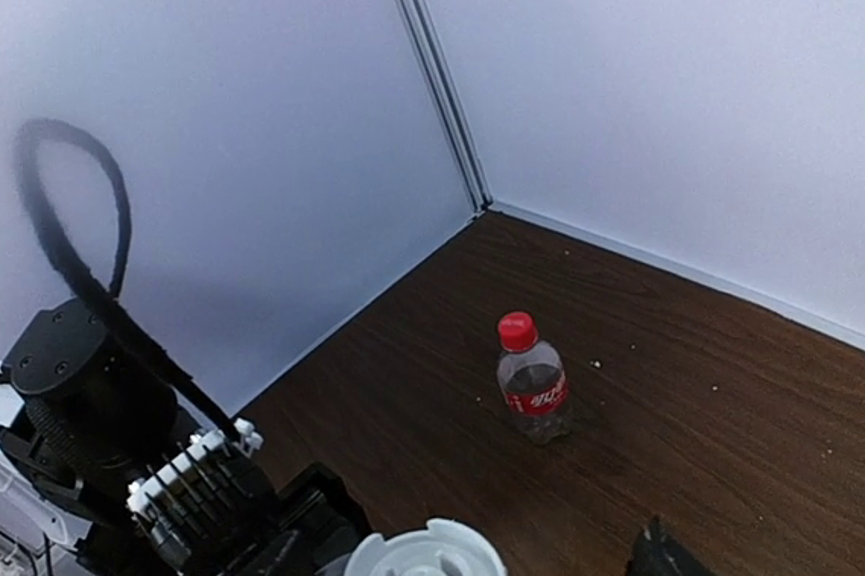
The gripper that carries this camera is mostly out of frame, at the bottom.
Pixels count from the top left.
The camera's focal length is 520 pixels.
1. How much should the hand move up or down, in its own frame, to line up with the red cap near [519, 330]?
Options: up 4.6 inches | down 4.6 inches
down 4.6 inches
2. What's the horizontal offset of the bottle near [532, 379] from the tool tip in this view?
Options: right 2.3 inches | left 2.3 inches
right 2.3 inches
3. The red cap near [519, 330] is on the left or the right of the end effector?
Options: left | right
right
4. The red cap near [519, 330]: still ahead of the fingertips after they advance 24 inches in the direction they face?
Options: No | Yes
No
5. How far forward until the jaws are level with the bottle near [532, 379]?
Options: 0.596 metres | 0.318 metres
0.318 metres
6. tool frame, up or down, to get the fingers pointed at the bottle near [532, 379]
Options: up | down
down
